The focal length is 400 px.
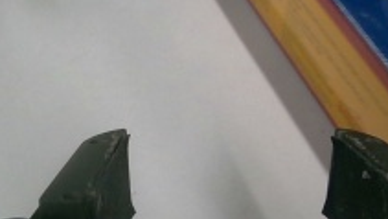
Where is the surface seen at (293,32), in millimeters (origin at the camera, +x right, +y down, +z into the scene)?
(42, -32, 171)

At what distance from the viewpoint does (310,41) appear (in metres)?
0.160

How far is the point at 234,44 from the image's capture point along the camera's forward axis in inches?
7.59

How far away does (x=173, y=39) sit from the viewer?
197mm

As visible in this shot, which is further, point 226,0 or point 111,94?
point 226,0

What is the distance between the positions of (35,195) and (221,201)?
0.076 metres

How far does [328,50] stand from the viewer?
0.491ft

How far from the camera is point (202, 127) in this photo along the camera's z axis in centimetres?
17.3

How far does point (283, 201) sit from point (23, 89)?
0.128 metres

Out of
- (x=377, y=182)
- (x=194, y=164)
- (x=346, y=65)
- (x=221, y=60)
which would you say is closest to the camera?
(x=377, y=182)

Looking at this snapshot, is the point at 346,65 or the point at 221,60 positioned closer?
the point at 346,65

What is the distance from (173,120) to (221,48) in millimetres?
43

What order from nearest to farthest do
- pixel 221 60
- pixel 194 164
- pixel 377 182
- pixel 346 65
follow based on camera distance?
pixel 377 182, pixel 346 65, pixel 194 164, pixel 221 60

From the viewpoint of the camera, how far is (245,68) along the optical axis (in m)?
0.186

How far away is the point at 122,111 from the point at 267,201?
0.074 m

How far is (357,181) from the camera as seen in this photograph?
0.085 metres

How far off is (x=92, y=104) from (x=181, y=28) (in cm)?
5.7

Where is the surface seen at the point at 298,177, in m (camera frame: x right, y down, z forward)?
(0.043, 0.028, 0.159)

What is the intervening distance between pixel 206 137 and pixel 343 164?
0.277ft

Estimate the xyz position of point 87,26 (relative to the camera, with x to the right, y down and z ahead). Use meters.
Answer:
(-0.053, -0.041, 0.205)

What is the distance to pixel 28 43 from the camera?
202 millimetres

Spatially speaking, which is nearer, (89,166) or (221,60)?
(89,166)

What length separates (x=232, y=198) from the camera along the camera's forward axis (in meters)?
0.157
